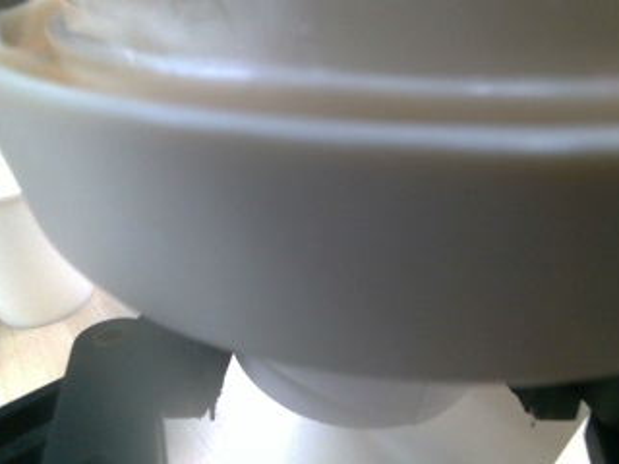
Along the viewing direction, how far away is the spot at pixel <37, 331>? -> 9.6 inches
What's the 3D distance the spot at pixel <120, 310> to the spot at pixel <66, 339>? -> 1.3 inches
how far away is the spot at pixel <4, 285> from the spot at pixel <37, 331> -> 1.4 inches
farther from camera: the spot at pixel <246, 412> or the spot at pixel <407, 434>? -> the spot at pixel <246, 412>
